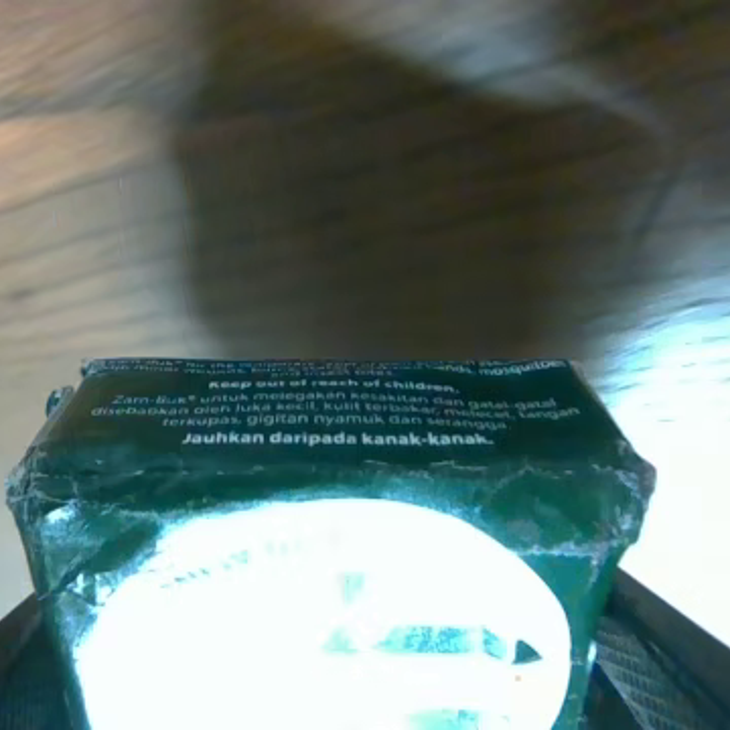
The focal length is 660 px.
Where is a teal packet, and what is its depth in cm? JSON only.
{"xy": [327, 534], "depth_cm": 6.0}
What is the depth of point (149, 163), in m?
0.096
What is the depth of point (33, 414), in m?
0.151
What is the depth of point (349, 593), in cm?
6.2
